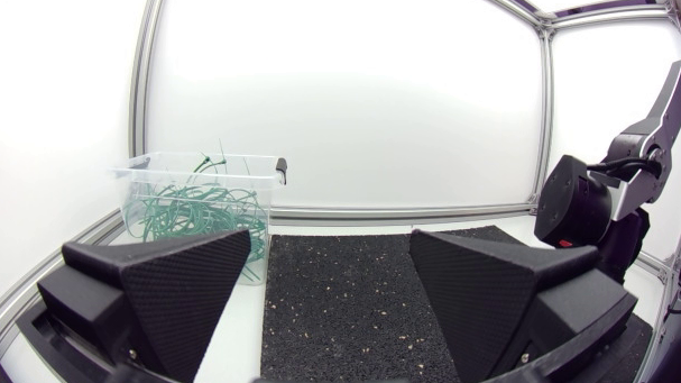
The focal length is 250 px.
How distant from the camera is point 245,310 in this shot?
0.300 m

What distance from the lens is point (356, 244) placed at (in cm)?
51.3

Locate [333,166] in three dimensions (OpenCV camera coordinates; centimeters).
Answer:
(-1.7, -6.2, 63.7)

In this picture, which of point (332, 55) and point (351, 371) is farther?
point (332, 55)

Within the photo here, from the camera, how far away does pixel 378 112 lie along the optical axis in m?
0.620

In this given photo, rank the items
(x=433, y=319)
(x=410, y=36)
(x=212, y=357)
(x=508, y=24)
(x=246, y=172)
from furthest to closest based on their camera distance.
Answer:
(x=508, y=24) → (x=410, y=36) → (x=246, y=172) → (x=433, y=319) → (x=212, y=357)

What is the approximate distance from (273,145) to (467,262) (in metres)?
0.579

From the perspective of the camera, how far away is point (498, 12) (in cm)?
59.5

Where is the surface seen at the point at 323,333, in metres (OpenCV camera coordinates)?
(-0.018, 0.168, 0.269)

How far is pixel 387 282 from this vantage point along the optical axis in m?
0.385

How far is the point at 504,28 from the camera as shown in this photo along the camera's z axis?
2.020 feet

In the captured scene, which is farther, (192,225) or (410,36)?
(410,36)

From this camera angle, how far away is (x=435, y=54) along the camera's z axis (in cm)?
60.3

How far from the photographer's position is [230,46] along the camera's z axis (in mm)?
501

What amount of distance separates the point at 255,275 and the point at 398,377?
0.247m

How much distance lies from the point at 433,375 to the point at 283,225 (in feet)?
1.556

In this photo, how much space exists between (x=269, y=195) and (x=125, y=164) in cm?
27.8

